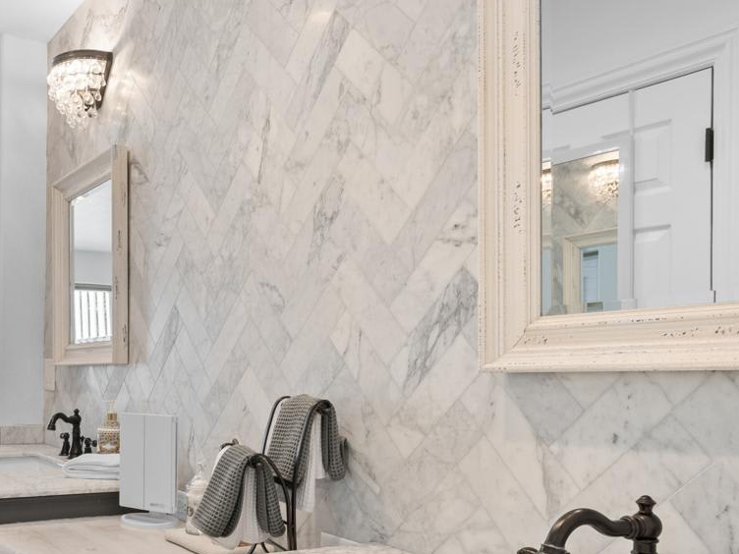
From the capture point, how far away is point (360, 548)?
1.55 meters

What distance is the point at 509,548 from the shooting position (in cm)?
137

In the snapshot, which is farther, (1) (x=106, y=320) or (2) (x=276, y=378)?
(1) (x=106, y=320)

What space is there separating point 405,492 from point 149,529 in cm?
83

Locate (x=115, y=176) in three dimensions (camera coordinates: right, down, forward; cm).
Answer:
(-88, -35, 270)

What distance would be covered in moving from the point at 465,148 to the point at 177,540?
111cm

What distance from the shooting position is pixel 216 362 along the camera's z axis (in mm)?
2184

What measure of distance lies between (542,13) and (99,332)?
76.8 inches

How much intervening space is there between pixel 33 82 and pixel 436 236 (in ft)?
8.75

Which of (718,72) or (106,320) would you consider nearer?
(718,72)

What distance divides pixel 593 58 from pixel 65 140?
2.51 m

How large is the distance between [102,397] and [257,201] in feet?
4.02

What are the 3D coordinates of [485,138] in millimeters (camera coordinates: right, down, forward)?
(169, -220, 1417)

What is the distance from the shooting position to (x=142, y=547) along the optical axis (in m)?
1.82

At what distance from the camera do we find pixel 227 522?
162 cm

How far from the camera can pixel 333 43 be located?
5.97ft

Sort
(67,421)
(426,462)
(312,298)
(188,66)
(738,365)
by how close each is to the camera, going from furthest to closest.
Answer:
(67,421), (188,66), (312,298), (426,462), (738,365)

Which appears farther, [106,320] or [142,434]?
[106,320]

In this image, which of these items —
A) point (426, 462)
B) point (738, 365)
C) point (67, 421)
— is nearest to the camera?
point (738, 365)

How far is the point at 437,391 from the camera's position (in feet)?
4.98

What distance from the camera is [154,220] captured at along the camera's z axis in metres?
2.55

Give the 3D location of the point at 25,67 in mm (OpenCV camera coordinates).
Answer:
(-1550, -956, 3472)

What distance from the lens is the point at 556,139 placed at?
1.34 meters
